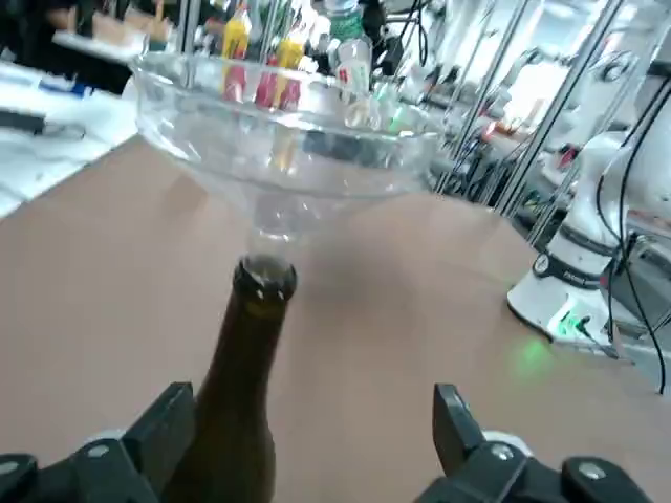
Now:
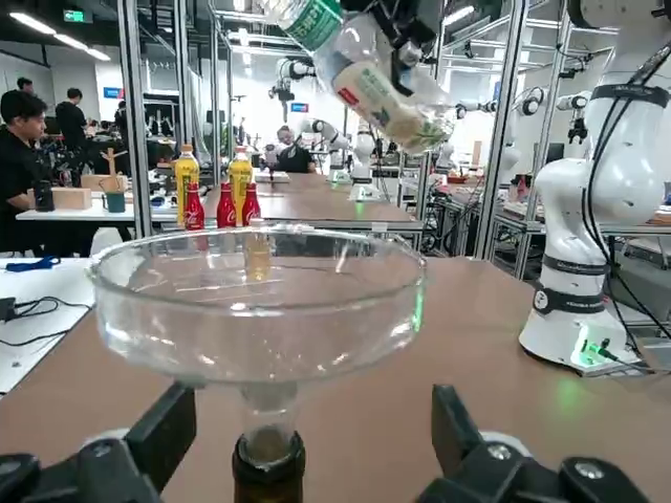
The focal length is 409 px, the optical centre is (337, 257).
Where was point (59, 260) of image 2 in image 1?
[92, 90]
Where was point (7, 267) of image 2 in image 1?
[40, 83]
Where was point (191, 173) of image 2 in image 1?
[241, 37]
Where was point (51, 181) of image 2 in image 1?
[95, 8]
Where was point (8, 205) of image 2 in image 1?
[46, 22]
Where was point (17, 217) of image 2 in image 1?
[53, 39]
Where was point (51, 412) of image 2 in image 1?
[67, 227]
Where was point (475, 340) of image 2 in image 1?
[467, 282]
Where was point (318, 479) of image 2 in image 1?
[289, 350]
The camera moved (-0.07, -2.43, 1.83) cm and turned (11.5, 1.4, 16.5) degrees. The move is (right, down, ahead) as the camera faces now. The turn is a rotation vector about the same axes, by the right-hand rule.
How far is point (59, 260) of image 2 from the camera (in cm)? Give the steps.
Same point in image 1: (92, 90)
Lens distortion: small
Without the rotation = (92, 90) rotated by (-11.5, -1.4, -16.5) degrees = (64, 251)
Shift in y = 251 − 260 = -9 px, too small to triangulate
Depth ≈ 122.8 cm
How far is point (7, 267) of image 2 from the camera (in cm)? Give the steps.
Same point in image 1: (40, 83)
Lens distortion: small
Without the rotation = (40, 83) rotated by (-11.5, -1.4, -16.5) degrees = (12, 258)
Shift in y = 258 − 267 = -9 px, too small to triangulate
Depth ≈ 114.9 cm
